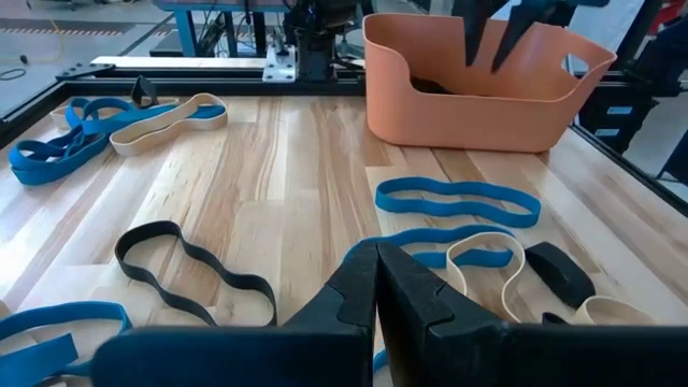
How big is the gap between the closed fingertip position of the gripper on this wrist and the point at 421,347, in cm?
4.8

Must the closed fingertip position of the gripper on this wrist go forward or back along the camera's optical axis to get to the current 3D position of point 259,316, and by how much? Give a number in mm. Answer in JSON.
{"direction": "forward", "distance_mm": 131}

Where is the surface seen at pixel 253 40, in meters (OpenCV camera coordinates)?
(-0.750, -1.258, 2.794)

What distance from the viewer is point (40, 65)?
10.008 ft

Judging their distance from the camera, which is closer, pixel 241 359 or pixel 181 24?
pixel 241 359

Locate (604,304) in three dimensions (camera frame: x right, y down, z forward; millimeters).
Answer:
(186, 78, 249)

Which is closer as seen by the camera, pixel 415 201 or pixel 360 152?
pixel 415 201

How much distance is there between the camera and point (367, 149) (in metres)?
0.427

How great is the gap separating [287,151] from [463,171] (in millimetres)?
207

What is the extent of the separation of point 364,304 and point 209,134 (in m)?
0.426

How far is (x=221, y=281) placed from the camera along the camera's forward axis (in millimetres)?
264

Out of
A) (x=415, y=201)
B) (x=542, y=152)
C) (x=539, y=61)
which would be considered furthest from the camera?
(x=539, y=61)

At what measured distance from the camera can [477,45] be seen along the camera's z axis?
15.19 inches

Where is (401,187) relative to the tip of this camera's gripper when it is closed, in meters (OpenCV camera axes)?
(0.047, -0.028, 0.250)

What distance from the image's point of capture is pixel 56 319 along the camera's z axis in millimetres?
225

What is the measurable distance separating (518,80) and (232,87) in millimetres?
436

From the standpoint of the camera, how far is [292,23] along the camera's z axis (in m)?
0.505

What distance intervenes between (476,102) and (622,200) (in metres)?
0.185

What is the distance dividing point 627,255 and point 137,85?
59.6 cm

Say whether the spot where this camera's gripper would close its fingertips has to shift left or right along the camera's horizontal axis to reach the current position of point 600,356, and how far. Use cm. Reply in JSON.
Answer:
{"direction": "right", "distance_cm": 1.6}

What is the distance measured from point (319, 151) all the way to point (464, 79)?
0.916 ft

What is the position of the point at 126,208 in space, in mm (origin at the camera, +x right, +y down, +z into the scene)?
(-206, 11, 324)

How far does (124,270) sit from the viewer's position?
10.35 inches

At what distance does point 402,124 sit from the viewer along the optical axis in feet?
1.341

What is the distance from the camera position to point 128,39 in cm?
369.2

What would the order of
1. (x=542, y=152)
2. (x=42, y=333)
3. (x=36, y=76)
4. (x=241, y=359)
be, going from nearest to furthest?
(x=241, y=359) < (x=42, y=333) < (x=542, y=152) < (x=36, y=76)

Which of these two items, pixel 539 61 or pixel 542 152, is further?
pixel 539 61
